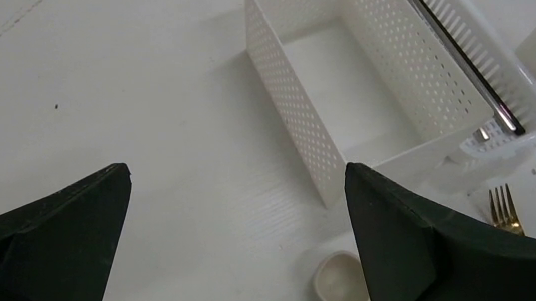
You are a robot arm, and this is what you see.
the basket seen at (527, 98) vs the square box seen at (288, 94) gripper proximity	The square box
